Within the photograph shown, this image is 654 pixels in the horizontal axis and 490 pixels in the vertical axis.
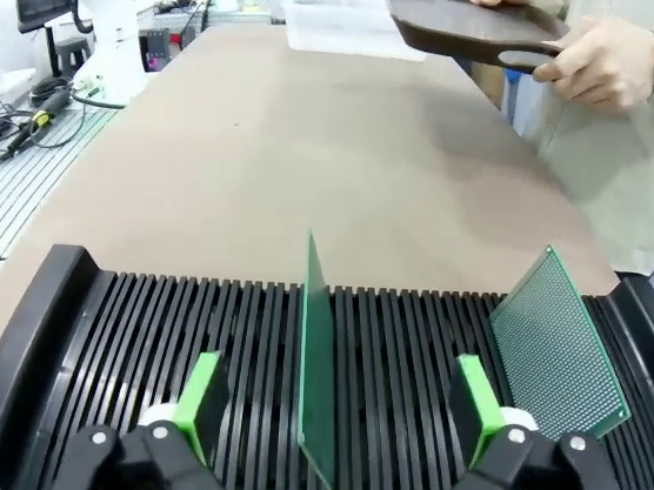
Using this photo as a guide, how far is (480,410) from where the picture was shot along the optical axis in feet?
0.341

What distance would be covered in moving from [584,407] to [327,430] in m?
0.135

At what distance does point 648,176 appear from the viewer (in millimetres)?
421

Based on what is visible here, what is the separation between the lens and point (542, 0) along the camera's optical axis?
23.08 inches

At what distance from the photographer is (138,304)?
267mm

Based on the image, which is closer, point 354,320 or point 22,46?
point 354,320

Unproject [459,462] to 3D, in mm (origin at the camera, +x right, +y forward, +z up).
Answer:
(74, 206, -122)

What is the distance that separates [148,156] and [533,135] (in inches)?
21.23

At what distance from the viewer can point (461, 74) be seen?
2.588ft

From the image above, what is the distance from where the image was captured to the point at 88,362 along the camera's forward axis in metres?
0.228

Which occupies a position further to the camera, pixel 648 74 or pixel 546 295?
pixel 648 74

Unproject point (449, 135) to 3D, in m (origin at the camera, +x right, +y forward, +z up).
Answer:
(0.169, 0.552, 0.151)

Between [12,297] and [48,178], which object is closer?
[12,297]

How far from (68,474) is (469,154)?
1.746 ft

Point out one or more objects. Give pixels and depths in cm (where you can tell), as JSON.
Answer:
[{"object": "rack", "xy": [134, 341], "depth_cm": 25.1}, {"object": "PCB", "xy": [315, 364]}]

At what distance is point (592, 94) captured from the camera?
0.325 m

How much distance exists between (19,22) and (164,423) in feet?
10.074

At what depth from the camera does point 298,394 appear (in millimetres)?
232
